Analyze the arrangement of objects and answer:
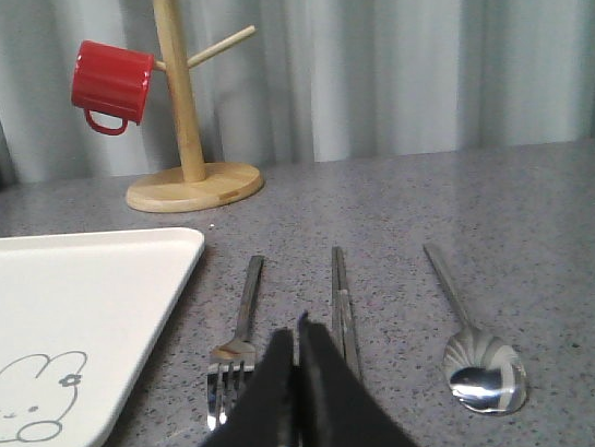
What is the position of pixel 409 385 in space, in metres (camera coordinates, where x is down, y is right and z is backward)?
(0.079, 0.055, -0.265)

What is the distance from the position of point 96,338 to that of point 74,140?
435 millimetres

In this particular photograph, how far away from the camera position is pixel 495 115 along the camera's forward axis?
0.658 m

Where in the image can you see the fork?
[237, 336]

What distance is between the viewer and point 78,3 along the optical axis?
0.619 m

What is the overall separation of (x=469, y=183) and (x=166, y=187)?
317 mm

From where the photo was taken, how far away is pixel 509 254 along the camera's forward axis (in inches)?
15.35

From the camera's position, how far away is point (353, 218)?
0.480 meters

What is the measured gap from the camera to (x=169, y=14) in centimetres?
52.3

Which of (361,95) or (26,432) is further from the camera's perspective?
(361,95)

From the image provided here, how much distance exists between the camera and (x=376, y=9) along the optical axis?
61.4cm

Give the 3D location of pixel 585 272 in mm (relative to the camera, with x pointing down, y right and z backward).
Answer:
(32, 187, -355)

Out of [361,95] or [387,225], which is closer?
[387,225]

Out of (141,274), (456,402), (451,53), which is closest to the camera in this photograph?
(456,402)

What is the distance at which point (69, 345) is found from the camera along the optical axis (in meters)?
0.321

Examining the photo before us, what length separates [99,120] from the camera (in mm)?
626

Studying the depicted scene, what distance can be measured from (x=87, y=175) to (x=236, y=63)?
0.806 feet

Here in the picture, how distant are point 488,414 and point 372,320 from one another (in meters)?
0.092
